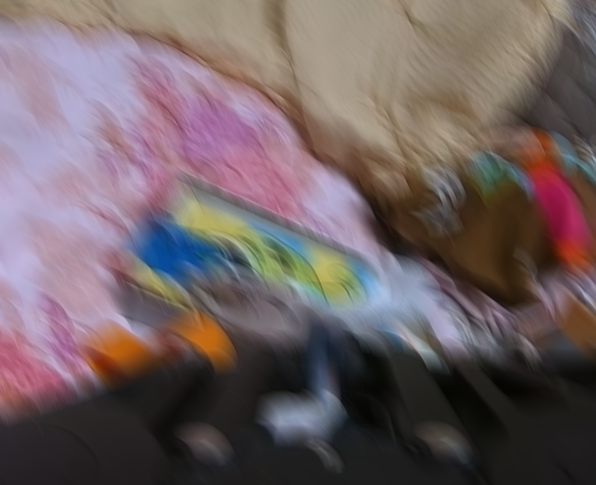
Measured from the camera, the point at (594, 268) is 0.566 metres away.
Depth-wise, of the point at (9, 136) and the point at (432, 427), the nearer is the point at (432, 427).
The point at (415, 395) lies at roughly 0.076 metres from the camera.
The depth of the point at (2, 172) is 0.285 metres.
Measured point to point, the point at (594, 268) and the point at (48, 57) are 0.898 metres apart.
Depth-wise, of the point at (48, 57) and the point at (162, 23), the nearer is the point at (48, 57).
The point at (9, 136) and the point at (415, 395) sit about 0.406 metres from each other.
